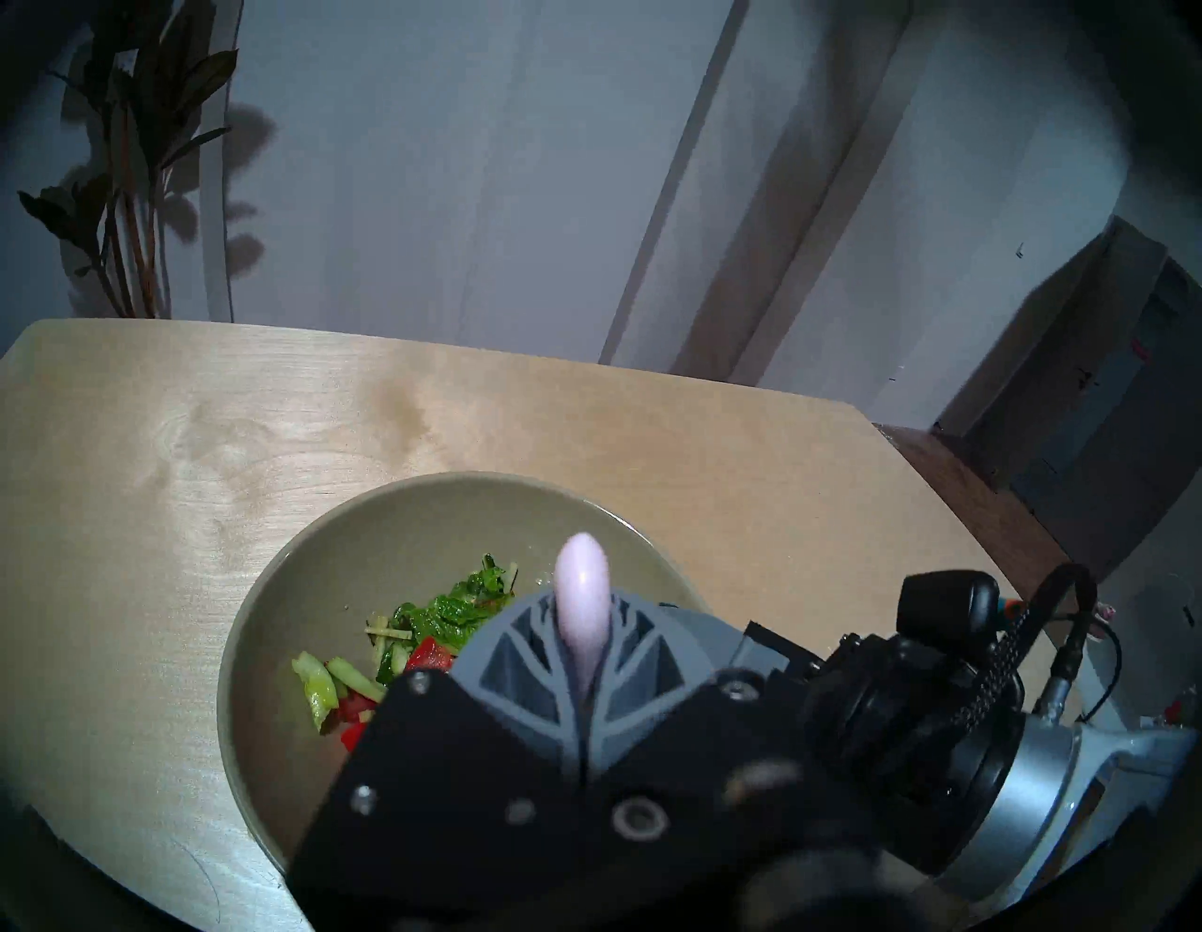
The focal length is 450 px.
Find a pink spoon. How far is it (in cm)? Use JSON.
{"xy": [581, 617], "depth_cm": 10.5}
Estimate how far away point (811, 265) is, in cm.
198.0
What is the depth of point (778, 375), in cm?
231.2
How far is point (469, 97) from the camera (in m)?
1.248
